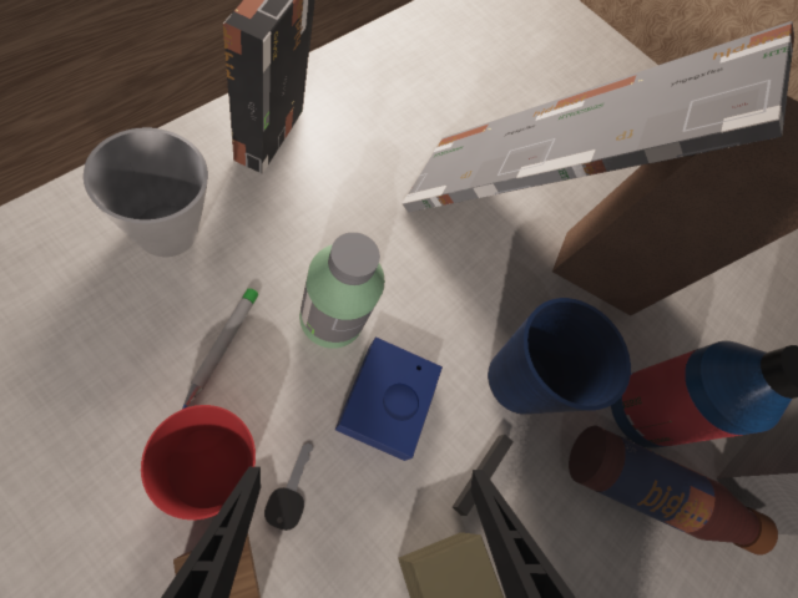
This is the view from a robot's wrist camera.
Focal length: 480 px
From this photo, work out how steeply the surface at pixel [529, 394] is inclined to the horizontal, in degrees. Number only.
82
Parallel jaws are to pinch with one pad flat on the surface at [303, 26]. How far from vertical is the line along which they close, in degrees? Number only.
90
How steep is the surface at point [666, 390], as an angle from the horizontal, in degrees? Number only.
90
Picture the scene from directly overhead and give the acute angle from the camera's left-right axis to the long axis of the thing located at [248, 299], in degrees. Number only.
69
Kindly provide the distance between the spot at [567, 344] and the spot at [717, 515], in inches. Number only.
6.0
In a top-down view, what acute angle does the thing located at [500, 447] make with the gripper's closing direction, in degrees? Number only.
51
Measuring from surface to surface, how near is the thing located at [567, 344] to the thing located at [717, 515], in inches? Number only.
1.0
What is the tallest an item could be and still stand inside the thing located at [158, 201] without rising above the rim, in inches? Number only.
2.7
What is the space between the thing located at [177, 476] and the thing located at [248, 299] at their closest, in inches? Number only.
0.6
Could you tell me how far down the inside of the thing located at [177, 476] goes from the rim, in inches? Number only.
2.1
